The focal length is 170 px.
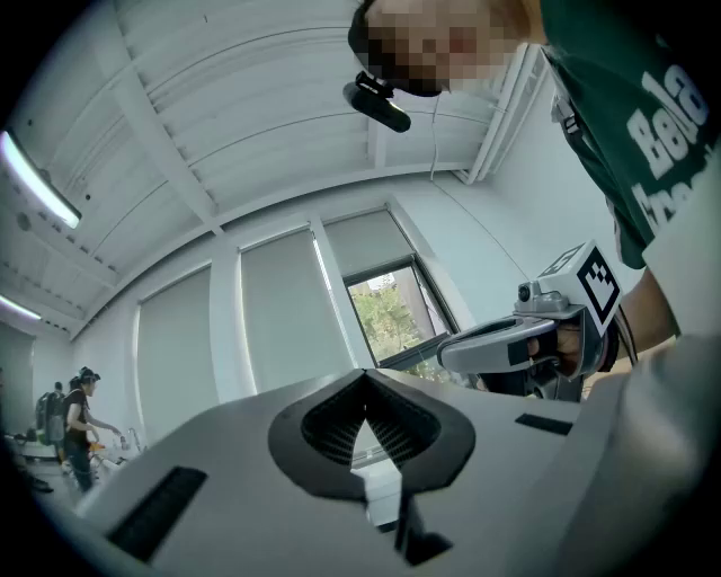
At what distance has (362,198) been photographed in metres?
1.49

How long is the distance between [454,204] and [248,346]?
2.20 metres

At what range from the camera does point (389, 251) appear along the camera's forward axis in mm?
1440

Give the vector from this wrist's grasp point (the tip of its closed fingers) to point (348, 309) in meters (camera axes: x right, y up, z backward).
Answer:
(-0.086, -0.074, -0.922)

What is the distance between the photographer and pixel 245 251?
1438mm

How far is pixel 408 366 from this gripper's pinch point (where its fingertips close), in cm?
118.3

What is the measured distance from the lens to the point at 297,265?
4.503ft

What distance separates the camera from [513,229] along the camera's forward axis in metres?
1.34

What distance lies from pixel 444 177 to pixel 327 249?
1.64 metres

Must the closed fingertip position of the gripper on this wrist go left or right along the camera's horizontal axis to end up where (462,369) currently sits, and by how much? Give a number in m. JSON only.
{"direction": "right", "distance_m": 0.080}

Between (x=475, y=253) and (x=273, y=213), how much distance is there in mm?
1798

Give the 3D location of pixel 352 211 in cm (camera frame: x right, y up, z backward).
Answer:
(-9.2, 75.9, -157.9)

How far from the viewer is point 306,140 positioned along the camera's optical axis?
1.08 metres

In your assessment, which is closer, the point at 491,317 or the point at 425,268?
the point at 491,317

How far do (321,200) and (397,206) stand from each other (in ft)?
2.32

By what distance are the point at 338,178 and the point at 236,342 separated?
5.044 feet

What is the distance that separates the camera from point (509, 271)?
45.35 inches

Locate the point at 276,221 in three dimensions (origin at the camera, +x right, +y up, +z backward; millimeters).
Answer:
(-753, 598, -1363)

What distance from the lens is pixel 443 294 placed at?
1284mm

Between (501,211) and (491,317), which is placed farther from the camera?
(501,211)

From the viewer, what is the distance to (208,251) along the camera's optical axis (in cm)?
127.6

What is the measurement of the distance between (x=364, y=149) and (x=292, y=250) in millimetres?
1153

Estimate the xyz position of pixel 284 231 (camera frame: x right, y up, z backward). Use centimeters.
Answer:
(-72.4, 53.8, -147.8)

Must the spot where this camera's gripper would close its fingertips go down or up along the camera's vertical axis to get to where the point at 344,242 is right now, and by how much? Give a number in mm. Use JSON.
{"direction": "up", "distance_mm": 461}
